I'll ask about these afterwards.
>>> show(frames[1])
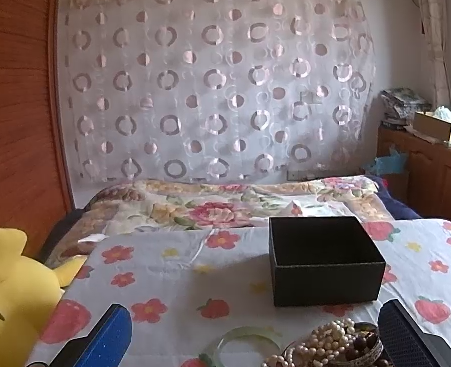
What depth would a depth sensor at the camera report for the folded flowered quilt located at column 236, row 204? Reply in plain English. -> Somewhere near 1.323 meters.
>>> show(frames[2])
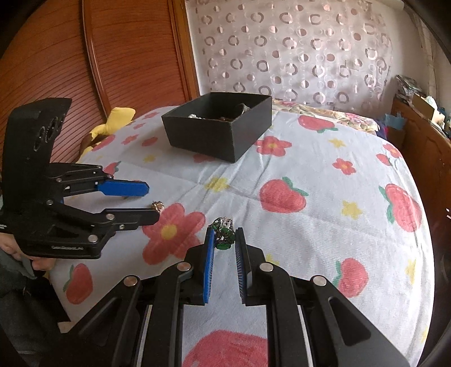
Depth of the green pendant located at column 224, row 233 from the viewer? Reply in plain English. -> Maybe 0.115 meters.
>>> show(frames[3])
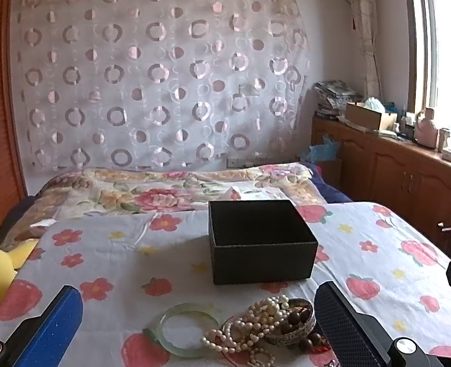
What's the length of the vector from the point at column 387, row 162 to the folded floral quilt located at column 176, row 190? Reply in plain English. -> Just about 1.236 meters.
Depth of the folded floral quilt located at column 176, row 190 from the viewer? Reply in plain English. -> Roughly 1.294 meters from the viewpoint.
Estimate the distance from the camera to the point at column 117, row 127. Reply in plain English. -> Close to 1.990 meters.
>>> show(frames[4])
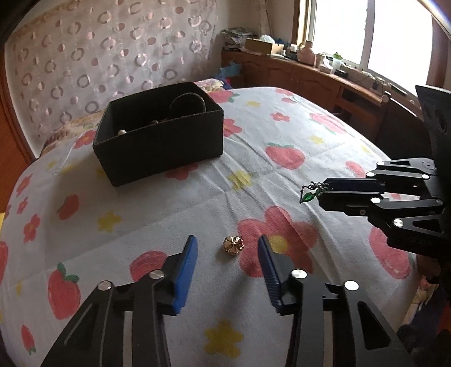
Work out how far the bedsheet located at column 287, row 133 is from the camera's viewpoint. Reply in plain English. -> Looks like 0.241 meters.
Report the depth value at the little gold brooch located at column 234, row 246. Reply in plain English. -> Roughly 0.123 meters.
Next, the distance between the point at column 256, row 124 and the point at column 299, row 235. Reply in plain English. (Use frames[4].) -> About 0.176 meters apart.
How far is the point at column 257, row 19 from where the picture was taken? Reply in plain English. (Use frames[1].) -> It's about 1.900 meters away.
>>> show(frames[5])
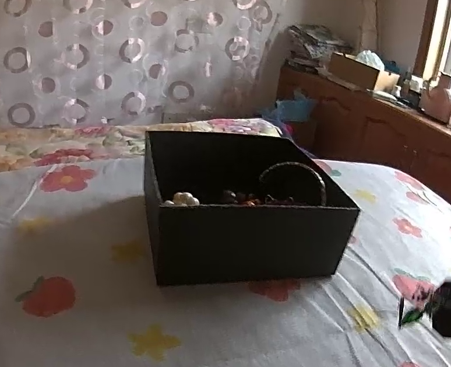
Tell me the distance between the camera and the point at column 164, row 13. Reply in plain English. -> It's 1.826 meters away.
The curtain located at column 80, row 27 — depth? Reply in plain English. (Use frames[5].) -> 1.683 meters or so.
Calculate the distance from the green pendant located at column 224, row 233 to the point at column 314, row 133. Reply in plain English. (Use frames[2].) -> My estimate is 0.238 meters.
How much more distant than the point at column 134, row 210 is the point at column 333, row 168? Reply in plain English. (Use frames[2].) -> About 0.052 meters.
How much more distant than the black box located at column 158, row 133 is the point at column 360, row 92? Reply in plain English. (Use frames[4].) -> Around 0.653 meters deeper.
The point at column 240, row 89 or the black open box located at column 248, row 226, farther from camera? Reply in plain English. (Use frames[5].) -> That would be the point at column 240, row 89.
